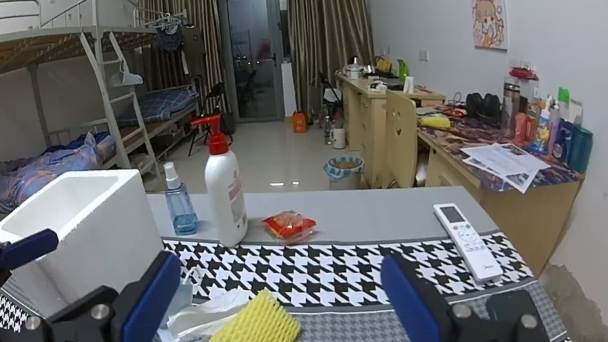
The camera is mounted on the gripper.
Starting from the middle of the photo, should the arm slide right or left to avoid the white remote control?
left
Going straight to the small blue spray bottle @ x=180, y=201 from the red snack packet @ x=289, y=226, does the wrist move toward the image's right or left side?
left
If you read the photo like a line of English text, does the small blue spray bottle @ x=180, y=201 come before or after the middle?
before
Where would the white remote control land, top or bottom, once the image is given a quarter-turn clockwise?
bottom
